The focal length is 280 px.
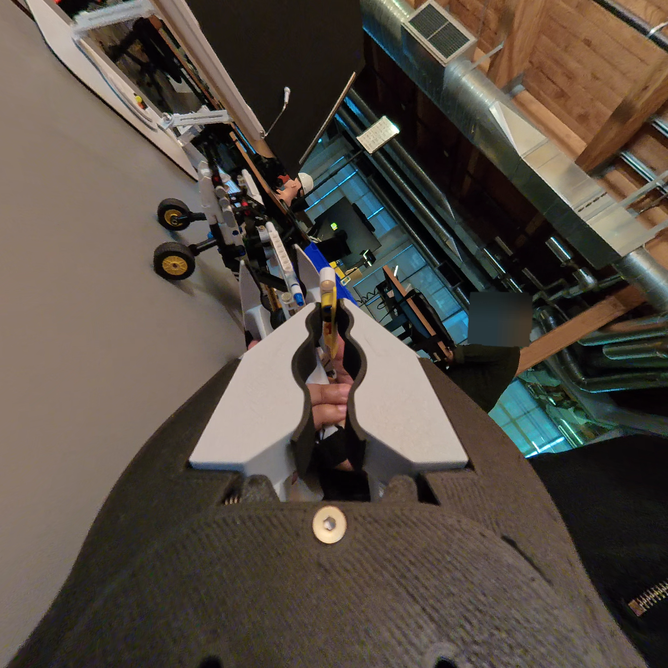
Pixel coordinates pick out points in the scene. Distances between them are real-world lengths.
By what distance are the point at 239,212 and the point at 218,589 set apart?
247 mm

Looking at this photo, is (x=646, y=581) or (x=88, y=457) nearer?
(x=88, y=457)

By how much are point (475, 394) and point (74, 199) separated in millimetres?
2113

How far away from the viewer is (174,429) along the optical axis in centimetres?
7.2

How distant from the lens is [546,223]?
3.426 meters

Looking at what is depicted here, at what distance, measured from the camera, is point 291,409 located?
0.077 metres

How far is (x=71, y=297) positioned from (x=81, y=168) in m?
0.150

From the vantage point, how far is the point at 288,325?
0.372 ft

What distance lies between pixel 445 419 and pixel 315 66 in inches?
25.59

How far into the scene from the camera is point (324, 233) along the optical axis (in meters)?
3.908

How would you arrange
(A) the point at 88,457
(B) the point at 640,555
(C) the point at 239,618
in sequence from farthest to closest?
(B) the point at 640,555 > (A) the point at 88,457 > (C) the point at 239,618

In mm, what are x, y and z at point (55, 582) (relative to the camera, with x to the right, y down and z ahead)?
(-86, 77, 87)

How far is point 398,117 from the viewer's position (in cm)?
491.0

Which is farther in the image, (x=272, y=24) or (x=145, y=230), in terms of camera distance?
(x=272, y=24)

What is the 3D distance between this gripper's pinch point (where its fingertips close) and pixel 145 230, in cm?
21.5

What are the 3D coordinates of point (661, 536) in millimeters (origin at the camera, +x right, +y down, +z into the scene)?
(242, 149, 207)

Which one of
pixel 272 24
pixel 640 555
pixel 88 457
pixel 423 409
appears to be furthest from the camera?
pixel 272 24

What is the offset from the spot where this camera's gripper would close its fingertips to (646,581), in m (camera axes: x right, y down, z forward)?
(0.210, 0.181, 0.036)

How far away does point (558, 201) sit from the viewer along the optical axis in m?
2.349

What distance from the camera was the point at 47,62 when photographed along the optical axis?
28.0 cm

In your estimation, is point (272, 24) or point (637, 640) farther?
point (272, 24)

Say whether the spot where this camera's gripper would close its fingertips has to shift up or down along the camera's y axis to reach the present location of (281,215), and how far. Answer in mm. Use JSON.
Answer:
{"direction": "up", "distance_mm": 1144}

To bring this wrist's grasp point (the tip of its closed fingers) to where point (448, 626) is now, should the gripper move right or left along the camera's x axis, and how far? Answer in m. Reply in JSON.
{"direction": "right", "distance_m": 0.016}

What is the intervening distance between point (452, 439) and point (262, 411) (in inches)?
1.96

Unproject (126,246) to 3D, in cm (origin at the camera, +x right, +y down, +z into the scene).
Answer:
(-16.0, -6.8, 21.7)

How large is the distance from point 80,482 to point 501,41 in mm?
3916

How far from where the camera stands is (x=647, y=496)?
0.772 ft
